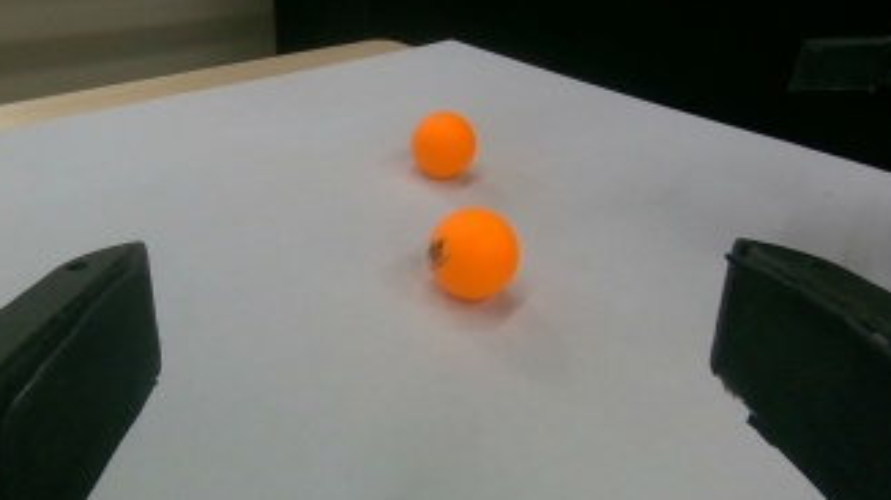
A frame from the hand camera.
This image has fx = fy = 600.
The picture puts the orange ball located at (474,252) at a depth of 9.7 in.
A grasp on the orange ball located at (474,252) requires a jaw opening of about 1.5 in.
